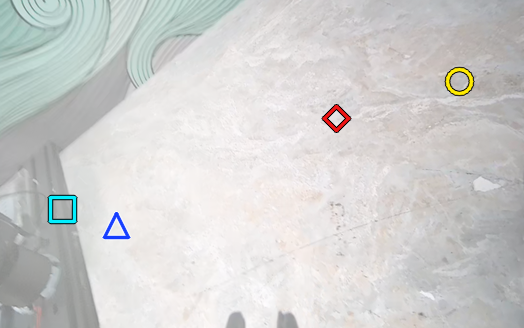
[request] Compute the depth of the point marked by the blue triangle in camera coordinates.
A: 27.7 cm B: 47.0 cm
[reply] B
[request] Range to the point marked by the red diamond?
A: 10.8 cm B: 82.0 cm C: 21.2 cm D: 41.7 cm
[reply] D
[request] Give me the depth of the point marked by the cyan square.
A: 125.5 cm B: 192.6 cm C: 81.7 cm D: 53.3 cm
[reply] D
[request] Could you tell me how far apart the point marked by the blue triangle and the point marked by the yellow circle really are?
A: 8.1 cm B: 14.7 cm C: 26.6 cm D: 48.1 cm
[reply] D
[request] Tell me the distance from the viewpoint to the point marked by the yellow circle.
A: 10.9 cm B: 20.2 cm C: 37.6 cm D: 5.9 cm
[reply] C
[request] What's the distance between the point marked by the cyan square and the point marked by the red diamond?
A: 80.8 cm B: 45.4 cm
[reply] B
